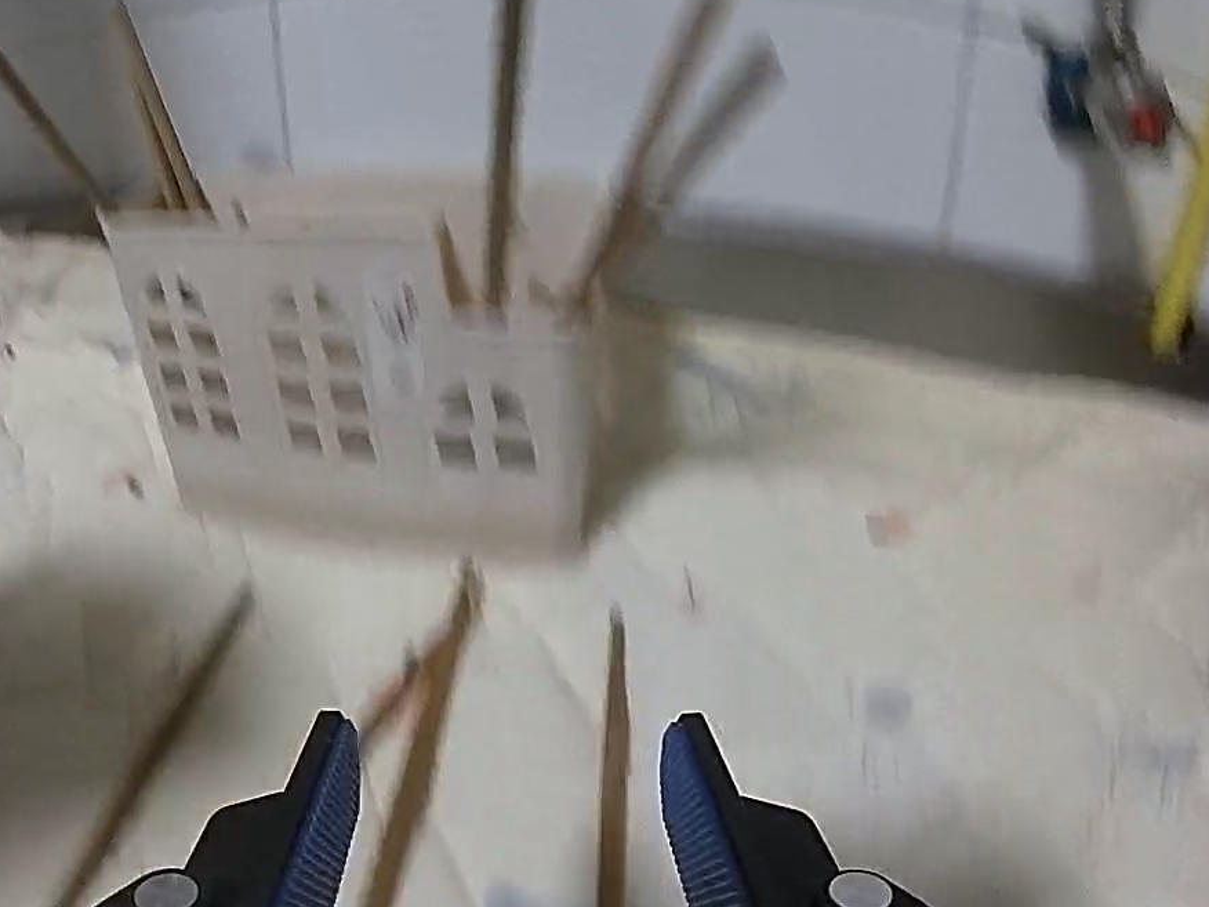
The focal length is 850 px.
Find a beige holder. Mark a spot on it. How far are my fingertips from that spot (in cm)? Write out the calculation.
Where the fingertips would meet: at (509, 756), depth ≈ 12.9 cm
Beige holder: at (316, 377), depth ≈ 30.9 cm
Ahead = object depth − fingertip depth = 30.9 − 12.9 = 18.0 cm
Right of the fingertips ≈ -7.0 cm
Down from the fingertips ≈ -9.0 cm
Total distance = √(ahead² + right² + down²) = √(18.0² + (-7.0)² + (-9.0)²) = 21.3 cm
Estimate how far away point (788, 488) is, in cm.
37.3
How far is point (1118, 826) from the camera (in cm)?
22.2
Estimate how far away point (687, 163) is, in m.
0.361
